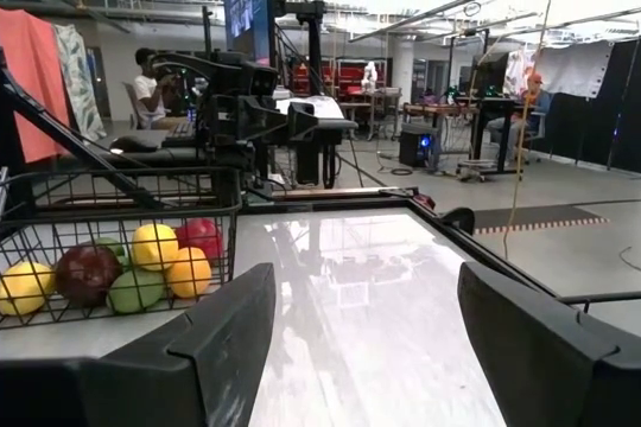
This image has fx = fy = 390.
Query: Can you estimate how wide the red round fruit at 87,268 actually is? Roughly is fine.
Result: Approximately 6 cm.
